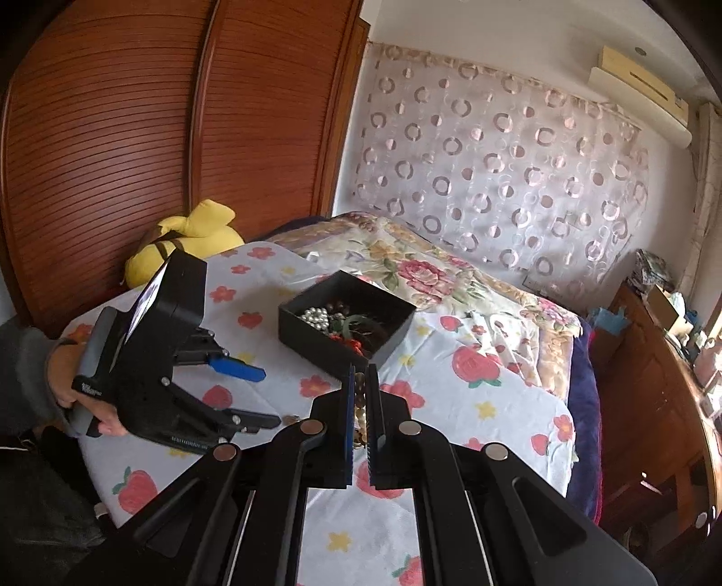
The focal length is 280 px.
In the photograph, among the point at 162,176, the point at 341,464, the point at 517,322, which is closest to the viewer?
the point at 341,464

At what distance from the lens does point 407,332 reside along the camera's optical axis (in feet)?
1.257

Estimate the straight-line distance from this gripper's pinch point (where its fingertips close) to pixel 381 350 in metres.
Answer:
0.168

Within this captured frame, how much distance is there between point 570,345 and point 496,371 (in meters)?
0.857

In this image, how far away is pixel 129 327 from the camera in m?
0.121

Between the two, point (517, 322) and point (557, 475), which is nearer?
point (557, 475)

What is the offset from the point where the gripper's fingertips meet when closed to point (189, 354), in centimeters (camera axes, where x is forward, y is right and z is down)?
(8.1, -15.1, 0.8)

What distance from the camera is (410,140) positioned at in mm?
1835

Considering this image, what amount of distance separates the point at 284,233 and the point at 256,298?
81.0 cm

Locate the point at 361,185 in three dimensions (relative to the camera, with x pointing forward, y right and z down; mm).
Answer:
(2220, 15, -1006)

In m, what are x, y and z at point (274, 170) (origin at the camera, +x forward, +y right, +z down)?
(1.055, -0.367, -0.572)

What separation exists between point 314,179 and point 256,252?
3.091 feet

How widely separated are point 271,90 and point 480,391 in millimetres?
1157

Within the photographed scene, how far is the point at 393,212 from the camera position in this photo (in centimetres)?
218.6

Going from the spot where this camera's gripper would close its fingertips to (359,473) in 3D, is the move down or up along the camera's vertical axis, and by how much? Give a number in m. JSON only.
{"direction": "down", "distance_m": 0.119}

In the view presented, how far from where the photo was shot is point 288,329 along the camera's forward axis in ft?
1.054

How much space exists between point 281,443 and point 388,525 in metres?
0.198

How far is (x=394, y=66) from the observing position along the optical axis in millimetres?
1575

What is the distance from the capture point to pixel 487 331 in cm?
90.0

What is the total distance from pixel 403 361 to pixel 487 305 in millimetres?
841

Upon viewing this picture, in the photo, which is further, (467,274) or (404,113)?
(404,113)

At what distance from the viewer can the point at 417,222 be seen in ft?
6.946

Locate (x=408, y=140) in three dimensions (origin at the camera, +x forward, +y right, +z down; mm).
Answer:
(1845, 369, -1255)

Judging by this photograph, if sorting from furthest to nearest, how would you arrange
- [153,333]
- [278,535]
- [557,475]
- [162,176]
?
[162,176]
[557,475]
[153,333]
[278,535]

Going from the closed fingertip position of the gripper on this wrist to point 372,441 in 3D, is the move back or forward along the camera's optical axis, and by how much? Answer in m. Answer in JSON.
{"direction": "back", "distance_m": 0.054}

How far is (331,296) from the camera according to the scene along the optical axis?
411mm

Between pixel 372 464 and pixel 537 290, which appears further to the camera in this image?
pixel 537 290
